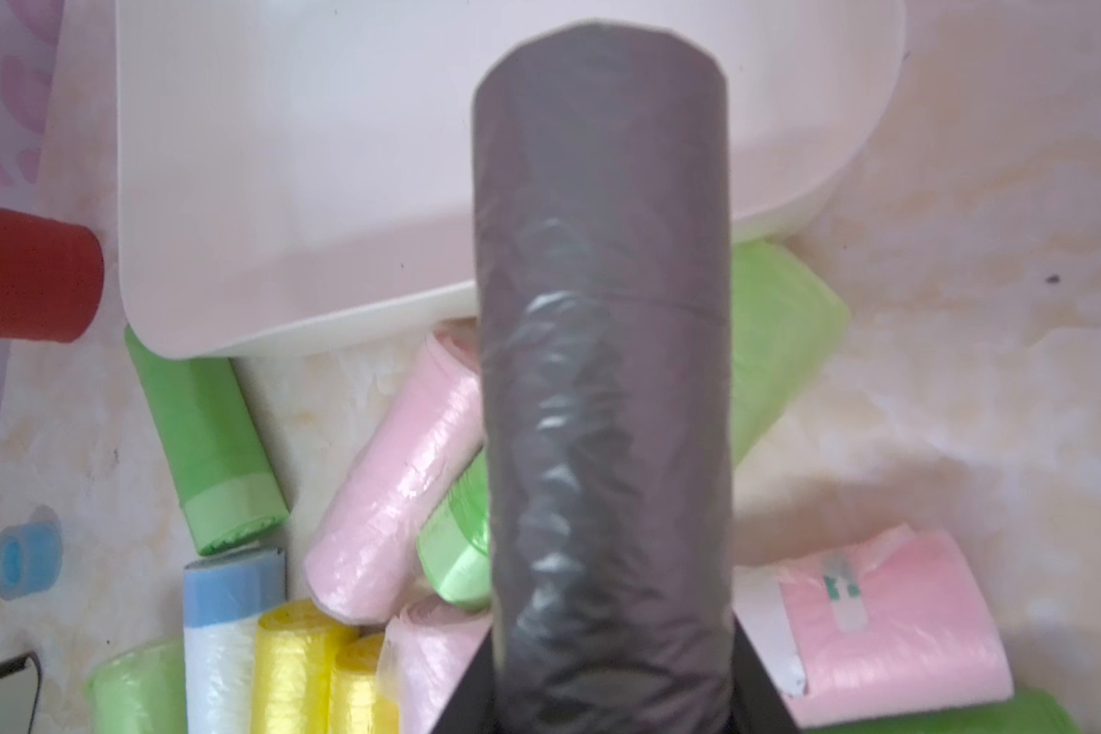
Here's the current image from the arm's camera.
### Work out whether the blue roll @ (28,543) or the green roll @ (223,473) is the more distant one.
the blue roll

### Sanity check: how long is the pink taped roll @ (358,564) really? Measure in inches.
5.6 inches

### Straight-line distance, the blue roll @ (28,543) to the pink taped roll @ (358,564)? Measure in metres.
0.356 metres

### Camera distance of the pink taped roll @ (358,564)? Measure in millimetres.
235 millimetres

